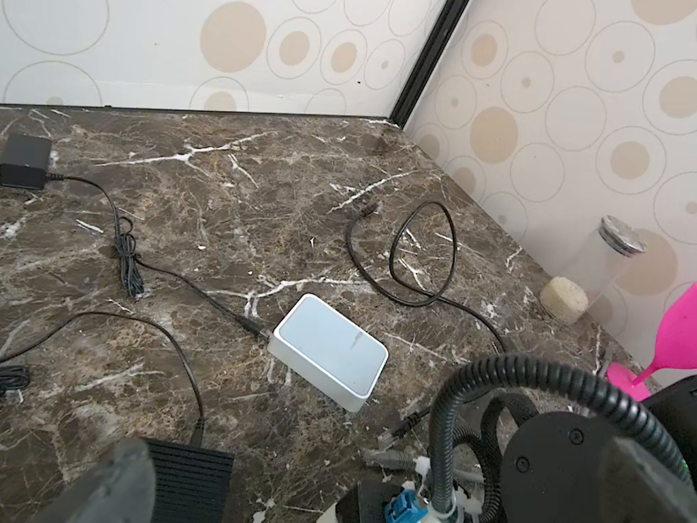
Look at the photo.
How far does the switch at 190,503 sit from the gripper fingertips, in inches? Tell me briefly. Estimated at 10.3 inches.
